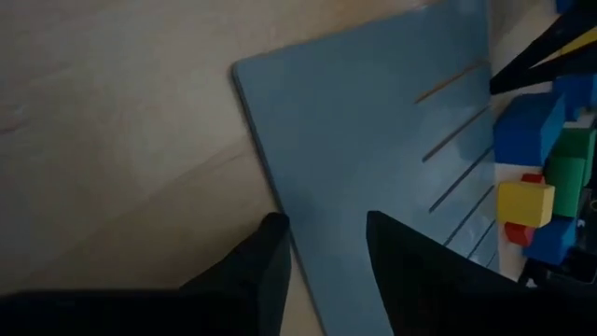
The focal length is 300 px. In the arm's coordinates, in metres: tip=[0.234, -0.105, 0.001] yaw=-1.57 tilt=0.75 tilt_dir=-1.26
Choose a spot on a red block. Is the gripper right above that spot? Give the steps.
Red block: at (519, 232)
Going straight down, the gripper lands at: (308, 217)
Gap right in the image ≈ 0.235 m
Gap up in the image ≈ -0.057 m
Image right, in the arm's axes = (cos(yaw), sin(yaw)) = (cos(-1.57), sin(-1.57)) = (0.001, -1.000)
Image up, in the arm's axes = (-sin(yaw), cos(yaw)) = (1.000, 0.001)
Move = gap right × image right + gap up × image up = 0.235 × (0.001, -1.000) + (-0.057) × (1.000, 0.001) = (-0.057, -0.235) m
Goal = tip + move = (0.234, -0.105) + (-0.057, -0.235) = (0.177, -0.340) m
Distance to move = √((-0.057)² + (-0.235)²) = 0.242 m
Lined up (within 0.02 m)? 0.242 ≥ 0.02, so no
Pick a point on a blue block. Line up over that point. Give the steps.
Blue block: at (527, 129)
Going straight down, the gripper lands at: (308, 217)
Gap right in the image ≈ 0.181 m
Gap up in the image ≈ 0.034 m
Image right, in the arm's axes = (cos(yaw), sin(yaw)) = (cos(-1.57), sin(-1.57)) = (0.001, -1.000)
Image up, in the arm's axes = (-sin(yaw), cos(yaw)) = (1.000, 0.001)
Move = gap right × image right + gap up × image up = 0.181 × (0.001, -1.000) + 0.034 × (1.000, 0.001) = (0.034, -0.181) m
Goal = tip + move = (0.234, -0.105) + (0.034, -0.181) = (0.268, -0.286) m
Distance to move = √(0.034² + (-0.181)²) = 0.184 m
Lined up to begin with (within 0.02 m)? 0.184 ≥ 0.02, so no
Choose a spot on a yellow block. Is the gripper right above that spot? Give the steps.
Yellow block: at (525, 199)
Going straight down, the gripper lands at: (308, 217)
Gap right in the image ≈ 0.210 m
Gap up in the image ≈ -0.022 m (measured in the arm's xy plane; from this camera angle, the point appears above the landing spot)
Image right, in the arm's axes = (cos(yaw), sin(yaw)) = (cos(-1.57), sin(-1.57)) = (0.001, -1.000)
Image up, in the arm's axes = (-sin(yaw), cos(yaw)) = (1.000, 0.001)
Move = gap right × image right + gap up × image up = 0.210 × (0.001, -1.000) + (-0.022) × (1.000, 0.001) = (-0.022, -0.210) m
Goal = tip + move = (0.234, -0.105) + (-0.022, -0.210) = (0.212, -0.315) m
Distance to move = √((-0.022)² + (-0.210)²) = 0.211 m
Lined up (within 0.02 m)? 0.211 ≥ 0.02, so no
